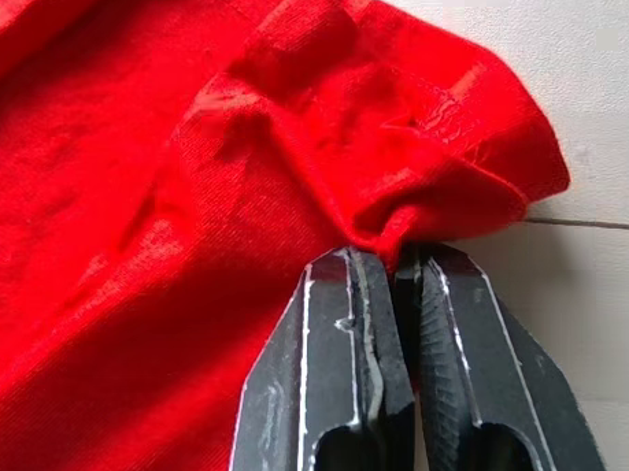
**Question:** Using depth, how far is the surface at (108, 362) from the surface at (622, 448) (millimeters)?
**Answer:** approx 91 millimeters

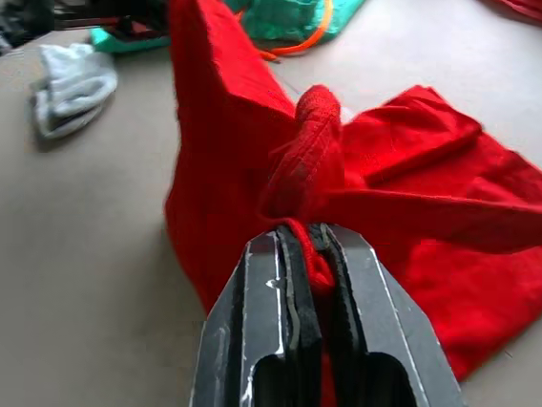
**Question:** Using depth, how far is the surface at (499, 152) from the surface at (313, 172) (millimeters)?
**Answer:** approx 228 millimeters

